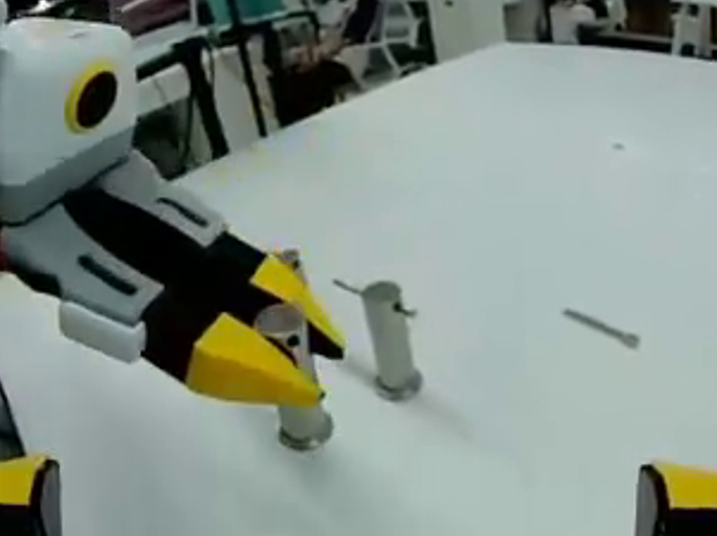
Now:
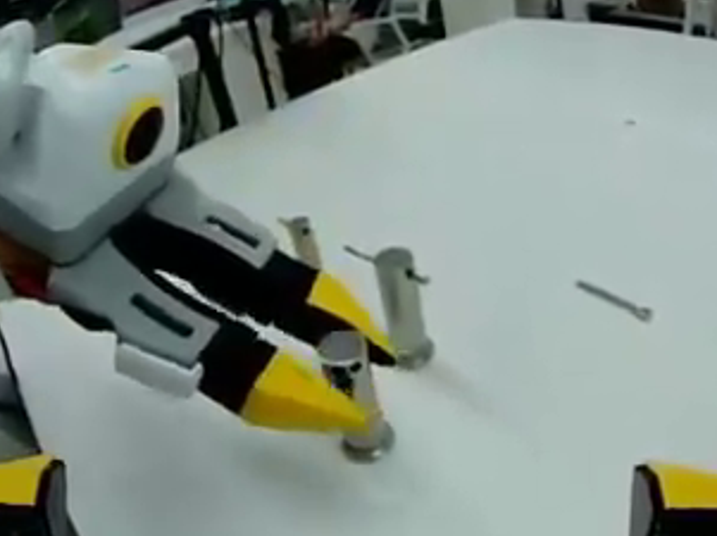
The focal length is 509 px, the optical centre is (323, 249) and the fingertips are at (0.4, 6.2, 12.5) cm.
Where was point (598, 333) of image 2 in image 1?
[585, 359]
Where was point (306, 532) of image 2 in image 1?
out of view
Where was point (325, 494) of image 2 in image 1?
[315, 516]
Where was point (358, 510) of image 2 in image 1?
[348, 532]
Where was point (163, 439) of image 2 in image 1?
[149, 457]
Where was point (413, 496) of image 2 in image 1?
[404, 520]
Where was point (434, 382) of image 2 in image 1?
[423, 412]
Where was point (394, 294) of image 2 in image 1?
[380, 325]
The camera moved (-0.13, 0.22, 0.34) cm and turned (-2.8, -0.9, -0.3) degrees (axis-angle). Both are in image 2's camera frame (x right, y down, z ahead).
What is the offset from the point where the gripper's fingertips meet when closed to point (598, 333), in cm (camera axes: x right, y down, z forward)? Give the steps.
Match in image 1: (585, 359)
Lens distortion: too large to triangulate
Depth ≈ 24.6 cm
Right of the camera ≈ 15.0 cm
Down from the camera ≈ 4.6 cm
Offset = (right, down, depth) − fingertips = (15.0, 4.6, 24.6) − (0.4, 6.2, 12.5) = (14.6, -1.6, 12.1) cm
Between the fingers? no
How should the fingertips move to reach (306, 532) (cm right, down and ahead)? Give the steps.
Match in image 1: out of view, so can't triangulate
Depth ≈ 19.3 cm
Right of the camera ≈ -0.7 cm
Down from the camera ≈ 12.1 cm
Offset = (right, down, depth) − fingertips = (-0.7, 12.1, 19.3) − (0.4, 6.2, 12.5) = (-1.1, 5.9, 6.8) cm
Between the fingers? no
